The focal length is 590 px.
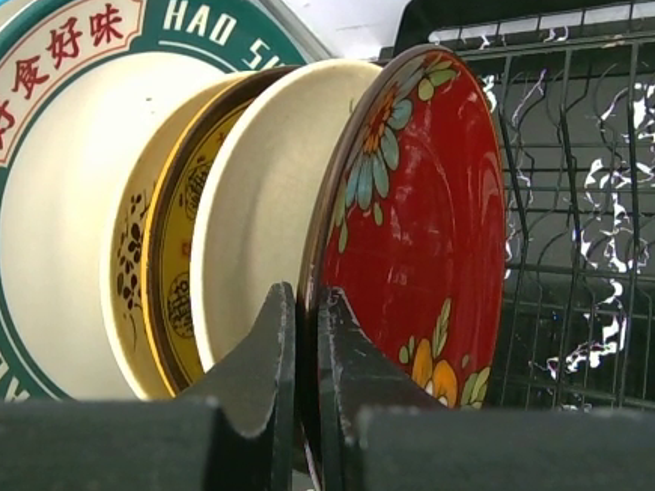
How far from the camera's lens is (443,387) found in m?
0.224

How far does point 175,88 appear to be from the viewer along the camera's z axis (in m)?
0.234

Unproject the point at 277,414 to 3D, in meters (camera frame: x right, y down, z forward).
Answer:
(-0.006, 0.020, 0.071)

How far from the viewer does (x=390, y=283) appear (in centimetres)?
19.3

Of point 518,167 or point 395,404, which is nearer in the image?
point 395,404

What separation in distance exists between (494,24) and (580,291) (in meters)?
0.245

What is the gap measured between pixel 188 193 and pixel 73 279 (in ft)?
0.170

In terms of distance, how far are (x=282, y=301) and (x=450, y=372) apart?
4.79 inches

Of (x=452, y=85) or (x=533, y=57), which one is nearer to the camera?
(x=452, y=85)

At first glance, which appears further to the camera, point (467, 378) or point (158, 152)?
point (467, 378)

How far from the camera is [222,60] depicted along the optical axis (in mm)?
247

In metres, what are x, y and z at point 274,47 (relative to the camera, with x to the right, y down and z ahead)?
(-0.024, -0.089, 0.259)

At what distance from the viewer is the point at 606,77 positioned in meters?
0.472

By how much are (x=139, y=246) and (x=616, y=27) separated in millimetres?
446

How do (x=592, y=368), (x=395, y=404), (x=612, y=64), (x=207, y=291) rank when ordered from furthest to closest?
(x=612, y=64) > (x=592, y=368) > (x=207, y=291) > (x=395, y=404)

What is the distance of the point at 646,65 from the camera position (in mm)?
456

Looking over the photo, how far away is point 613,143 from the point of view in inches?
17.79

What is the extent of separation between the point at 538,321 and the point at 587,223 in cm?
8.4

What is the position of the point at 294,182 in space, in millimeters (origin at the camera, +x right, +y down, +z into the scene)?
(-11, -22, 203)

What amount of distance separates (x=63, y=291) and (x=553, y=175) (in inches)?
15.54

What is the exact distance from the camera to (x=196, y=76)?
0.241 meters

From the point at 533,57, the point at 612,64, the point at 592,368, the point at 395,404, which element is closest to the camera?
the point at 395,404

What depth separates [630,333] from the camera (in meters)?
0.409
